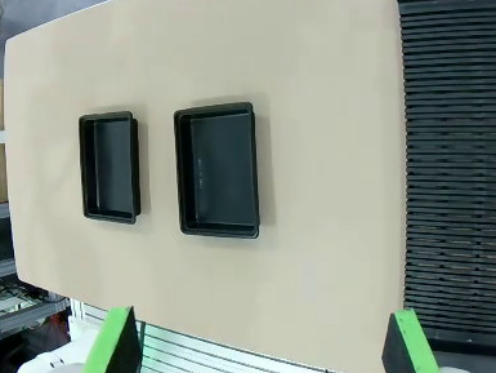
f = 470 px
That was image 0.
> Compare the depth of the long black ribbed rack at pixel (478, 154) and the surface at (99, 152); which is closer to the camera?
the long black ribbed rack at pixel (478, 154)
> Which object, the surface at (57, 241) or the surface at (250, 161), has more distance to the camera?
the surface at (57, 241)
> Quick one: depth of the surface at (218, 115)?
~26.6 inches
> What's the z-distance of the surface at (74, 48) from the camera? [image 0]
~33.4 inches
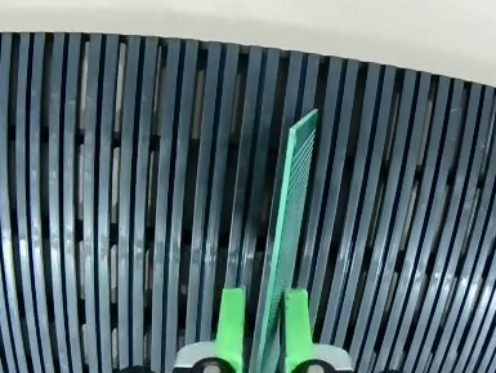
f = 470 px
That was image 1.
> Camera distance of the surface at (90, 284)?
~7.7 inches
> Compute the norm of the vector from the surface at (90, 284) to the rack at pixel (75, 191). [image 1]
~1.7 inches
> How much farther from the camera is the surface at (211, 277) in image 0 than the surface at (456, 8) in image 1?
21.2 inches
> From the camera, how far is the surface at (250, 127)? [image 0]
~24.8 inches
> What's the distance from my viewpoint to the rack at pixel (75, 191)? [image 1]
~7.4 inches
